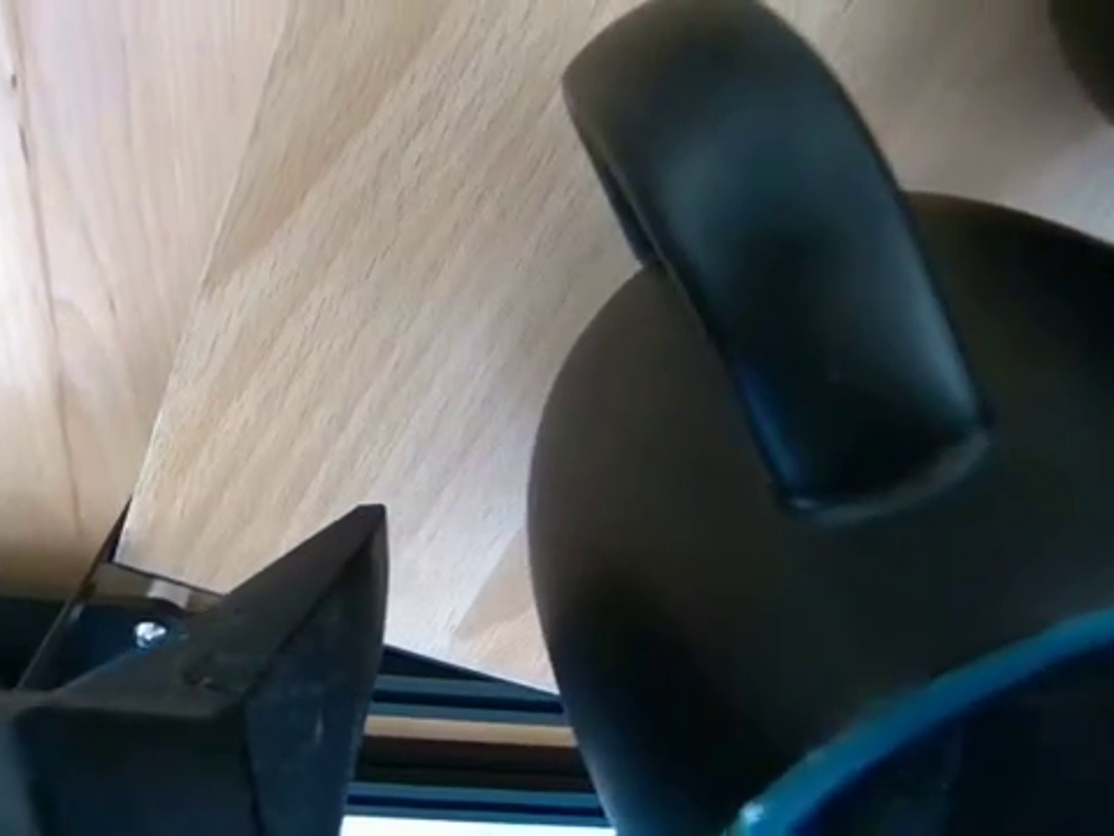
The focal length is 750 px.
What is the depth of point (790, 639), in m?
0.065
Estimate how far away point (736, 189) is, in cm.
6.4
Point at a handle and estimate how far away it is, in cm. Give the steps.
Position in the image: (755, 198)
Endpoints: (690, 301), (895, 183)
Apparent size = sqrt((895 - 690)**2 + (301 - 183)**2) = 237 px
Physical size ~ 1.9 cm
Distance = focal length * physical size / apparent size = 750 * 1.9 / 237 = 6.0 cm
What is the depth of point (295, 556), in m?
0.087
